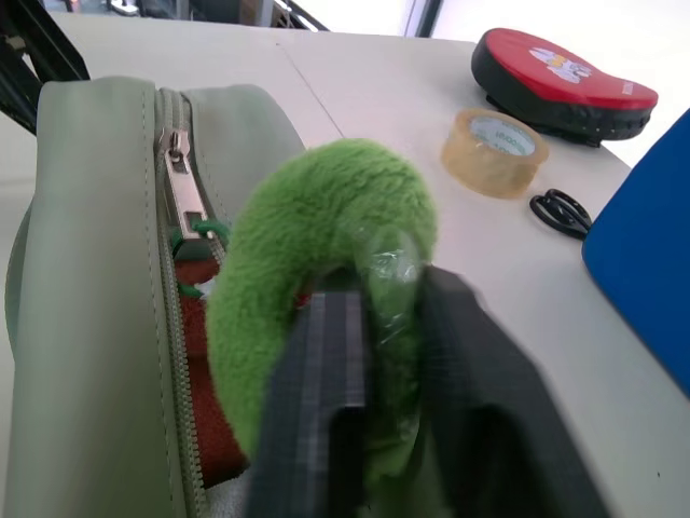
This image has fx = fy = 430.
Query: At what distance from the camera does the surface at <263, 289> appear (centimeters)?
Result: It's 9.1 centimeters away.
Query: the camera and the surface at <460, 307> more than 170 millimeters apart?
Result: no
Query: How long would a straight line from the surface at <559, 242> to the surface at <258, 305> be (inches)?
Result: roughly 16.1 inches
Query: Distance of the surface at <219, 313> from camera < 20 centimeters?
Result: yes
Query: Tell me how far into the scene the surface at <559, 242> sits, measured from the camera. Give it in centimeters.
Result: Around 42.5 centimeters.
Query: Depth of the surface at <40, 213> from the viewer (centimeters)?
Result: About 11.3 centimeters from the camera.
